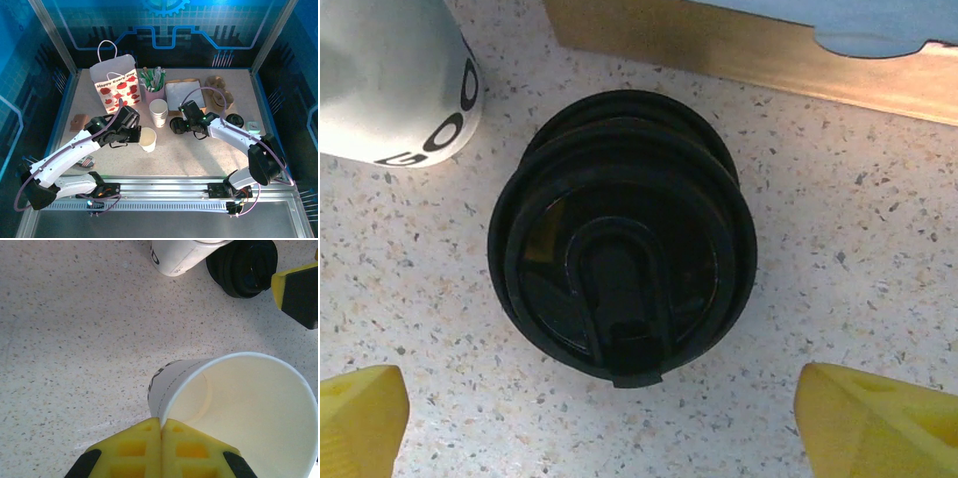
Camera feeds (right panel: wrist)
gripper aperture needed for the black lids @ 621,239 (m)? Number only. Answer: 0.085
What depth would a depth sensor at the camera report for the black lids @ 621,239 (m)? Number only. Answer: 0.133
